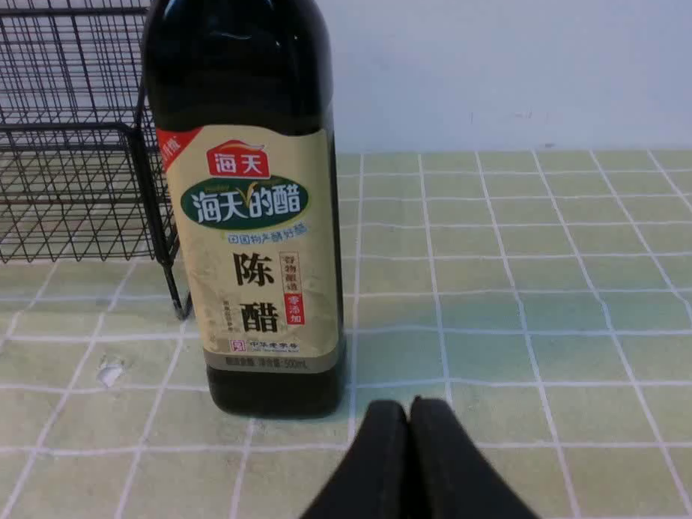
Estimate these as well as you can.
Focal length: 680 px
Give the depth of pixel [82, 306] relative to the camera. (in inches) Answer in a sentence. It's 17 inches away.
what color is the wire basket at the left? The wire basket is black.
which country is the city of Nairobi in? Kenya
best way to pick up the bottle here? Grip the body firmly, keep it level
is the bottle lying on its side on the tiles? No, the bottle is standing upright.
